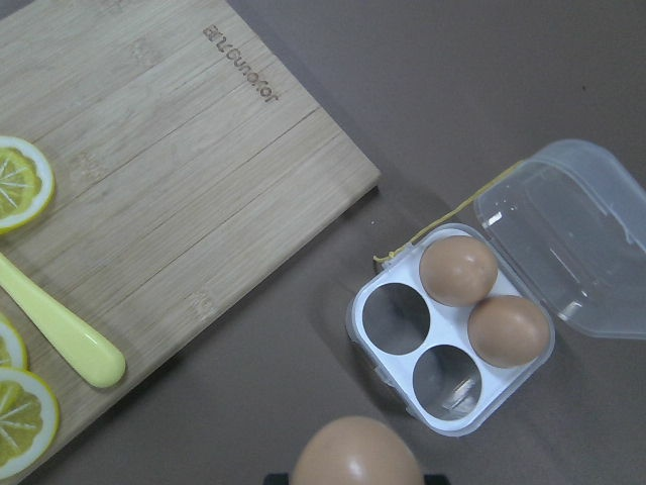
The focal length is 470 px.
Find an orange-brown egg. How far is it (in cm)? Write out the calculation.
Pixel: (510, 332)
Edges: (469, 339), (547, 322)
Size in the image = √((547 - 469)² + (339 - 322)²) = 80 px
True size ≈ 4.4 cm
Depth = focal length × true size / size in the image = 470 × 4.4 / 80 = 25.9 cm
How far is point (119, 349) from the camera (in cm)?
26.9
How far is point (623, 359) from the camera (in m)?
0.33
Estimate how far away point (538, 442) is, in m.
0.30
